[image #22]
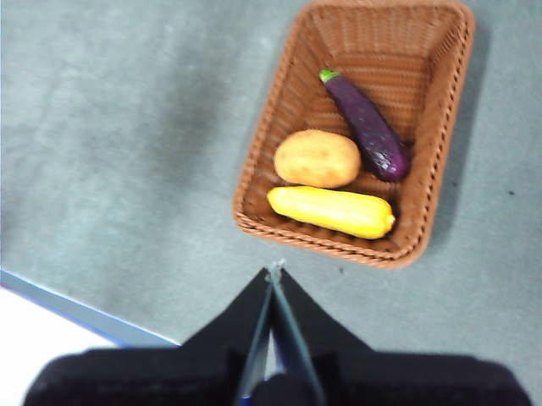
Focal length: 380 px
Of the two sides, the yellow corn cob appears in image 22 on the right.
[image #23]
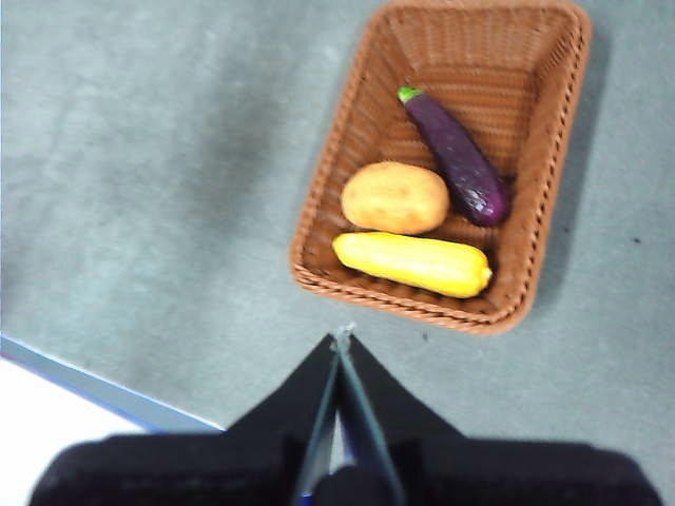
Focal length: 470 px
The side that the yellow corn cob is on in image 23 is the right.
